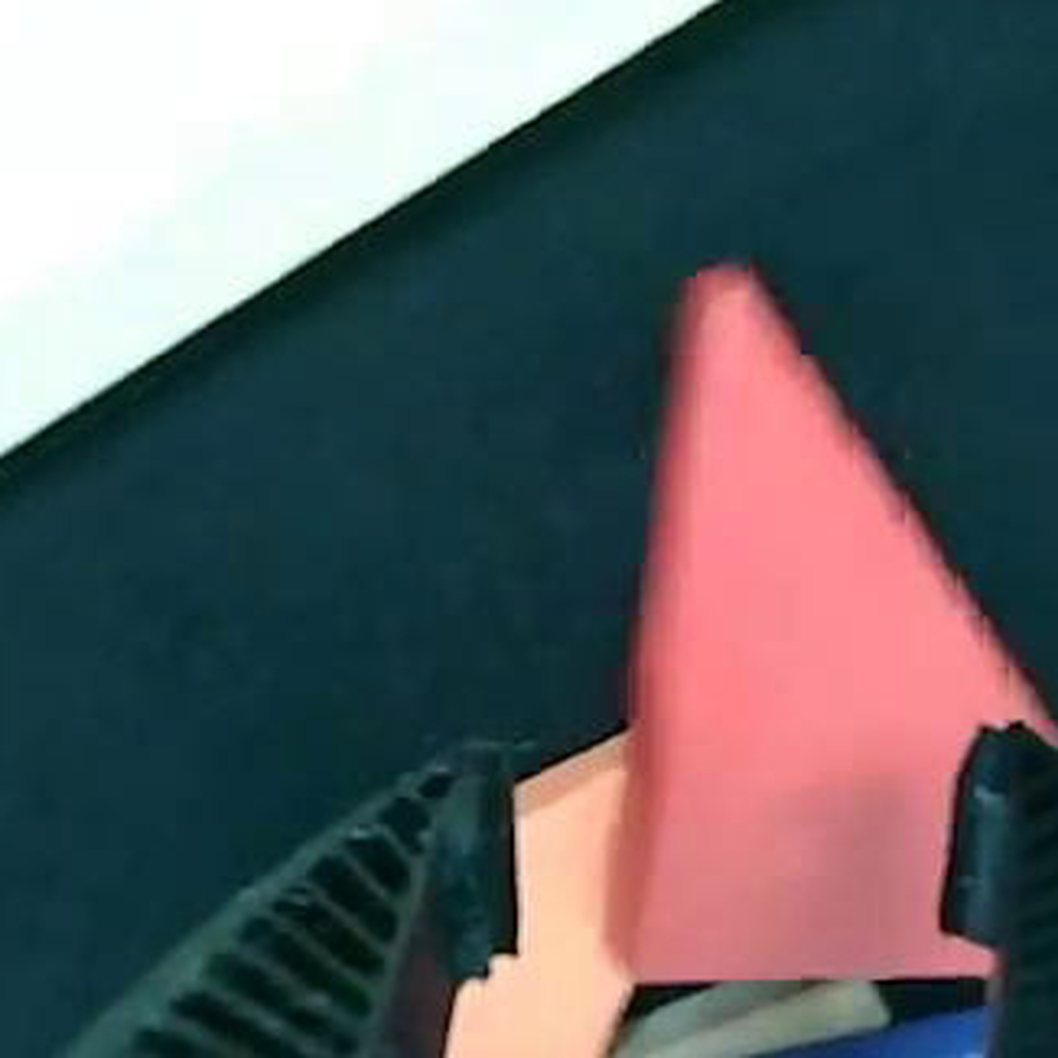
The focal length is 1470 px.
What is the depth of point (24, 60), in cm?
12.5
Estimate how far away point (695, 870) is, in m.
0.157
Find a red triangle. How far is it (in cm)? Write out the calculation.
Pixel: (821, 672)
Endpoints: (641, 622), (1002, 650)
Size in the image = √((1002 - 641)² + (650 - 622)²) = 362 px
True size ≈ 3.7 cm
Distance = focal length · true size / size in the image = 1470 · 3.7 / 362 = 15.0 cm
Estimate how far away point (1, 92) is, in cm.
12.6
